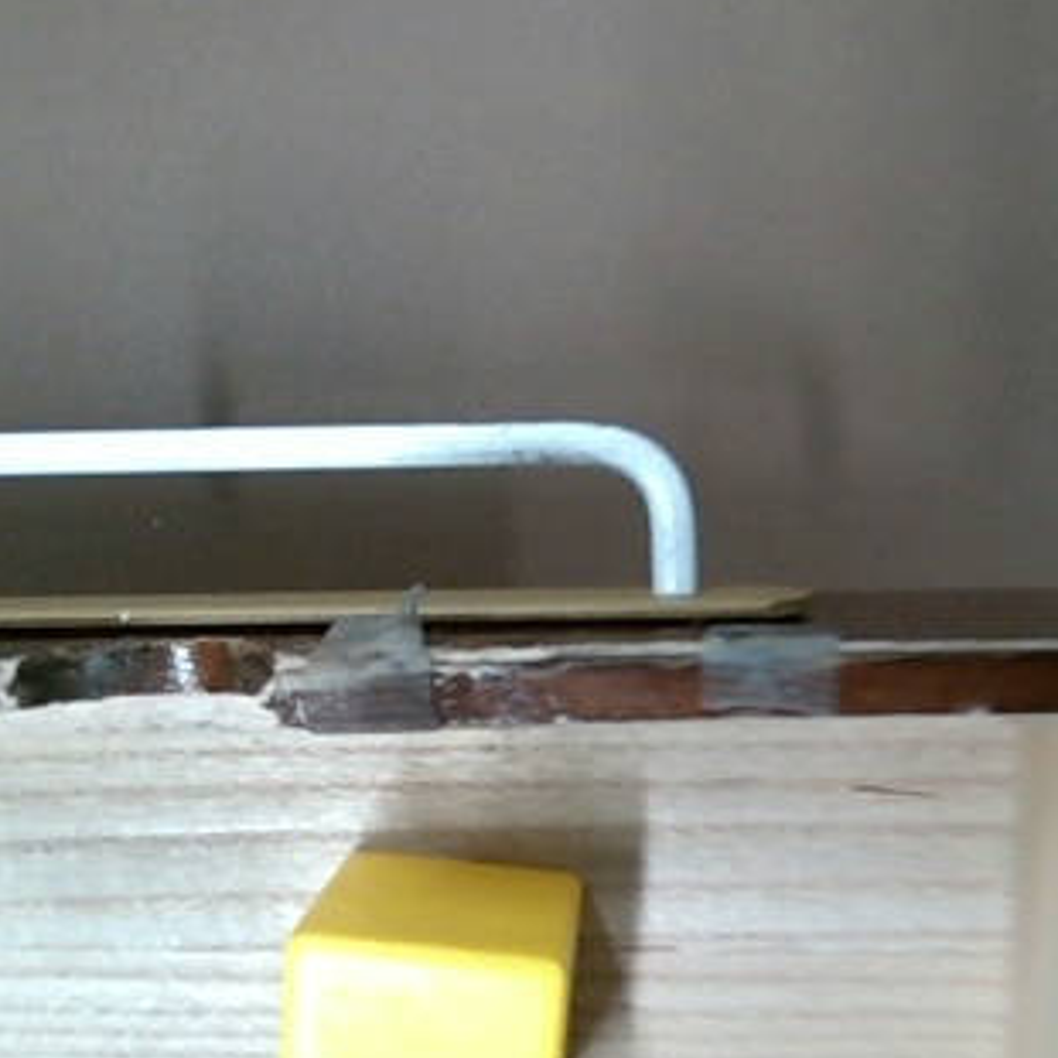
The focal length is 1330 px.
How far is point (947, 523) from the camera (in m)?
0.372
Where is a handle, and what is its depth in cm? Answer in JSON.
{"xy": [230, 452], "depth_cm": 23.0}
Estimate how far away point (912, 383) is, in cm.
36.3
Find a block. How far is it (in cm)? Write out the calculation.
Location: (424, 1028)
Endpoints: (281, 1012), (566, 1044)
Apparent size = sqrt((566 - 281)**2 + (1044 - 1012)**2) = 287 px
Real size ~ 5.1 cm
Distance = focal length * real size / apparent size = 1330 * 5.1 / 287 = 23.6 cm
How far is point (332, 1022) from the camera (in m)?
0.233
